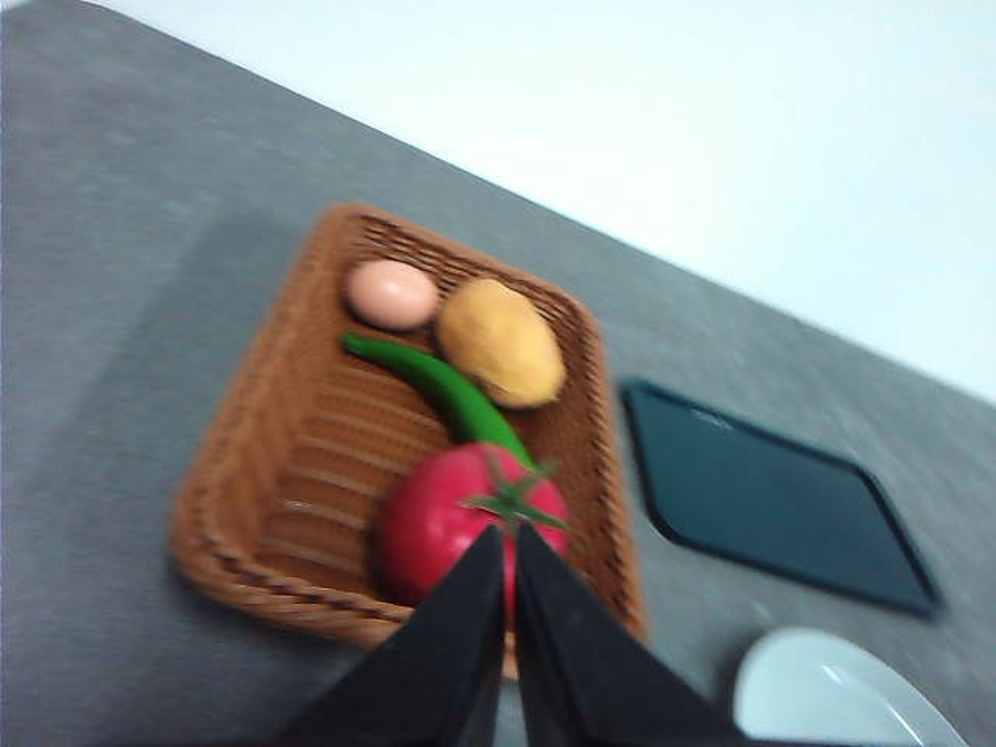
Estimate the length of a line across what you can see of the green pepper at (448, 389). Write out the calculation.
Real span ≈ 2.6 cm
Endpoints: (434, 408), (461, 374)
Span in the image = √((461 − 434)² + (408 − 374)²) = 43 px
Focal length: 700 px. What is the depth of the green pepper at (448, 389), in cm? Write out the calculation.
Distance = focal length × real span / span in the image = 700 × 2.6 / 43 = 42.3 cm
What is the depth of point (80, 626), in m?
0.261
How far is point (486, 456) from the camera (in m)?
0.308
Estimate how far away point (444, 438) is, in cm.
40.9
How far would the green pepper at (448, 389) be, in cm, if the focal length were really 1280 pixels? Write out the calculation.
Distance = focal length × real span / span in the image = 1280 × 2.6 / 43 = 77.4 cm
